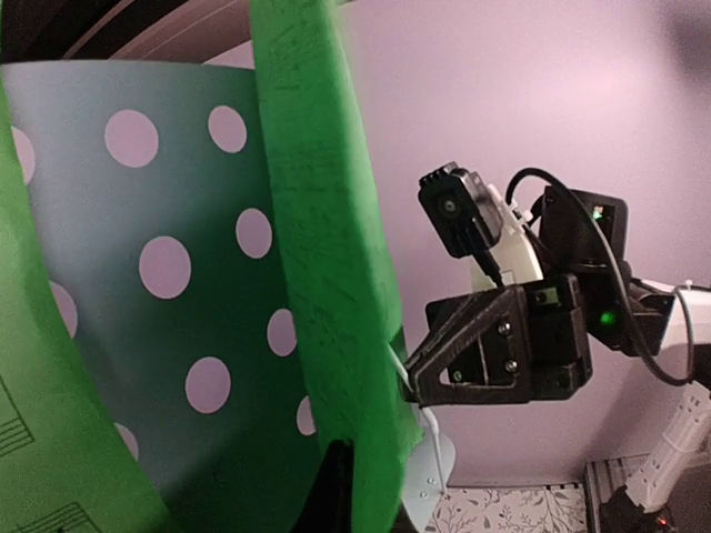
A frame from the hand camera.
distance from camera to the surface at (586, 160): 48.9 cm.
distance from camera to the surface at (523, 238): 21.3 cm.
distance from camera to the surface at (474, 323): 18.0 cm.
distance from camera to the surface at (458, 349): 17.5 cm.
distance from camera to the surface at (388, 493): 6.5 cm.
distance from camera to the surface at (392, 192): 60.5 cm.
